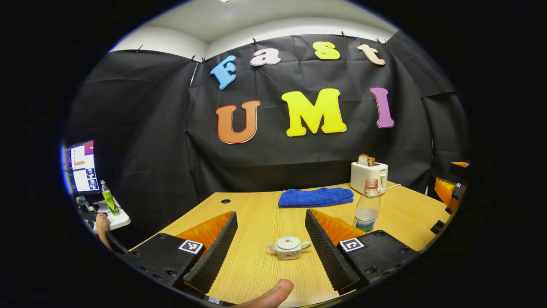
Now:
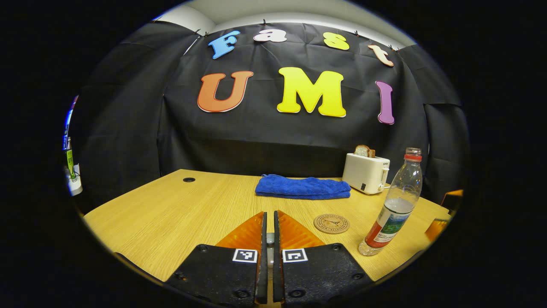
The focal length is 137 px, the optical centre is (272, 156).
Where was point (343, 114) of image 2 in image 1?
[344, 129]
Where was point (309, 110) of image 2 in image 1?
[314, 131]
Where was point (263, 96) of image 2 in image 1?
[272, 123]
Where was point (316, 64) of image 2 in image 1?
[312, 83]
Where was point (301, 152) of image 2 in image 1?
[312, 167]
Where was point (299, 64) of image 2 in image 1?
[298, 86]
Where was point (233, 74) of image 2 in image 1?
[243, 105]
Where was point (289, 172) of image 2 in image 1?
[305, 184]
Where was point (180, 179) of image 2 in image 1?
[218, 201]
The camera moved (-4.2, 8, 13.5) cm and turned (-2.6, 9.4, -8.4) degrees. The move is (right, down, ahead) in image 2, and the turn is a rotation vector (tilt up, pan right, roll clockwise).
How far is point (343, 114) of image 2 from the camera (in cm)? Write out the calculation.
Same point in image 1: (344, 129)
Lens distortion: too large to triangulate
Depth by eye: about 56.2 cm
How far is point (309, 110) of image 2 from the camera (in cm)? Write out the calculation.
Same point in image 1: (314, 131)
Lens distortion: too large to triangulate
Depth by eye: about 57.9 cm
